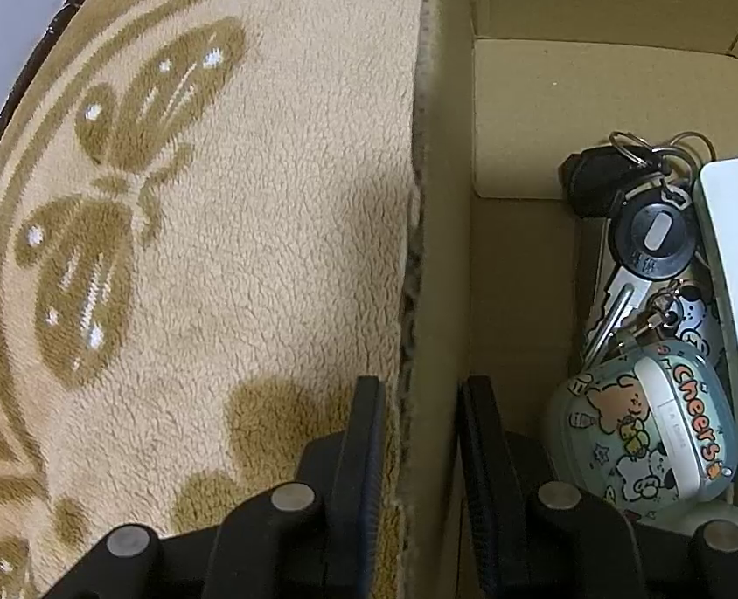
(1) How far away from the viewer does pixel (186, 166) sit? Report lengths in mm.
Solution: I'd estimate 231 mm.
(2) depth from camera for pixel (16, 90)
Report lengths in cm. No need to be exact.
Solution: Approximately 87 cm.
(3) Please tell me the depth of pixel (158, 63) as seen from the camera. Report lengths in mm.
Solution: Approximately 259 mm.
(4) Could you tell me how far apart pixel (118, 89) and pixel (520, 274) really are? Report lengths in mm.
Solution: 240 mm or so.
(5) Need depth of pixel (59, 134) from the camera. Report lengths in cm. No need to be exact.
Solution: 27 cm from the camera.
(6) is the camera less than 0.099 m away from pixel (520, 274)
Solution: no
